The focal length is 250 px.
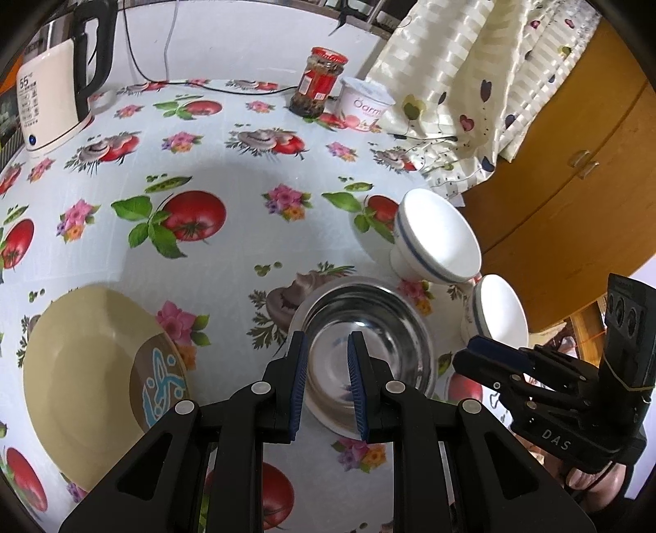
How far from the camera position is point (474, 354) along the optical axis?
0.482 feet

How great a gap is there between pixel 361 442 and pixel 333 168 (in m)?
0.335

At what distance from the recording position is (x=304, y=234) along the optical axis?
0.844ft

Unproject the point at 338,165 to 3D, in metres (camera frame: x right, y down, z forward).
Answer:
(0.019, -0.162, 0.347)

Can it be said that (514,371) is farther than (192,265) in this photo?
No

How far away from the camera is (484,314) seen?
0.217 meters

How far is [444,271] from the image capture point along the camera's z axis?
208mm

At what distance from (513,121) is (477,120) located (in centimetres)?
30.2

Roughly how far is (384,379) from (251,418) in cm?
4.9

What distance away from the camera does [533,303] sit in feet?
2.387

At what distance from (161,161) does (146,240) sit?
0.390 feet

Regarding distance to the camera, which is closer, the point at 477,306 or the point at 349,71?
the point at 477,306

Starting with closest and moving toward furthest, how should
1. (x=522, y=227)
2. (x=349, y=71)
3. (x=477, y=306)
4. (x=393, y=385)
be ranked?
(x=393, y=385)
(x=477, y=306)
(x=349, y=71)
(x=522, y=227)

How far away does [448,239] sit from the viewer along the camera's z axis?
0.275m

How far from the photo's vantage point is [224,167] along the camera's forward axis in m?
0.264

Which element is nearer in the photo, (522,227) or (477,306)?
(477,306)

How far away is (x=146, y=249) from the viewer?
7.24 inches

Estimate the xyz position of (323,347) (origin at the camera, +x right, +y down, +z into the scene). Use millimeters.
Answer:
(-2, 61, 207)

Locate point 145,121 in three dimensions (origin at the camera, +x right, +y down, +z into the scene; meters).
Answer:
(-0.276, -0.236, 0.257)

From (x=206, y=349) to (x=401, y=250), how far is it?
193 millimetres

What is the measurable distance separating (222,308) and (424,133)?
0.640m

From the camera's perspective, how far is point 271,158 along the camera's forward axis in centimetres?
30.0

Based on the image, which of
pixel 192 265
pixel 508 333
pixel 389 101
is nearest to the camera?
pixel 192 265
